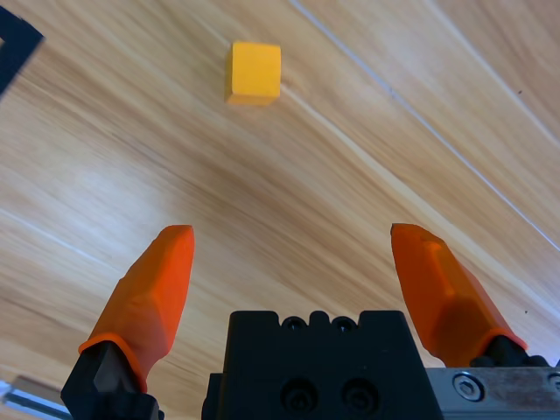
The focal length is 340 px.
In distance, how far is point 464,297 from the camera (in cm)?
9.9

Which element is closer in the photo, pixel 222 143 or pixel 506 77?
pixel 222 143

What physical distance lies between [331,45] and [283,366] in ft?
1.050

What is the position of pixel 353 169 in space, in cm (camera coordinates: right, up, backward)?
(7.4, 4.8, -34.4)

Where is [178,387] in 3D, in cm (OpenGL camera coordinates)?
(-9.6, -16.1, -32.3)

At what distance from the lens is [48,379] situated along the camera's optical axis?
0.289 m

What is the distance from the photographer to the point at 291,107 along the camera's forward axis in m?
0.318

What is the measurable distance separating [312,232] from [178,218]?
0.423 ft

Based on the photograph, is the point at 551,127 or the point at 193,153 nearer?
the point at 193,153

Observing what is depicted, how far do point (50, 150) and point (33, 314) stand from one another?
0.135m

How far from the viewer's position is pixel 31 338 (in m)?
0.281

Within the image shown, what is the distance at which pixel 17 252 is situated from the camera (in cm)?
27.0

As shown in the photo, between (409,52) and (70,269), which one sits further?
(409,52)

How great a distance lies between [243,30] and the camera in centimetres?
29.7

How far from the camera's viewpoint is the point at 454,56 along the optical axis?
360mm

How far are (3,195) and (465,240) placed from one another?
1.482 ft

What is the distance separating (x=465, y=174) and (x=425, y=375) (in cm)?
37.2

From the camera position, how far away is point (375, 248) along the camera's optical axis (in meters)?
0.363

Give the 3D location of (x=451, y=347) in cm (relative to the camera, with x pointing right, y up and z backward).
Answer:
(5.3, -4.0, -10.5)

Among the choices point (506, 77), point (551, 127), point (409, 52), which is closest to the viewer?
point (409, 52)

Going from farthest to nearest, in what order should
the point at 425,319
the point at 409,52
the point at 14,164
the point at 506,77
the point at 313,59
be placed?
the point at 506,77, the point at 409,52, the point at 313,59, the point at 14,164, the point at 425,319

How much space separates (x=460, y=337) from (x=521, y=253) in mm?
409

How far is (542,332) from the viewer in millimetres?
455
